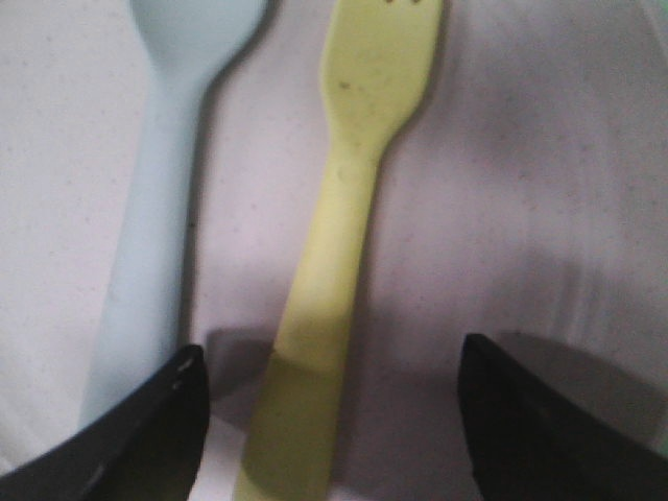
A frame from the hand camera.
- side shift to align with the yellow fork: Right: 9 millimetres
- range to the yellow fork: 119 millimetres
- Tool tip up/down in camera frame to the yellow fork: Up
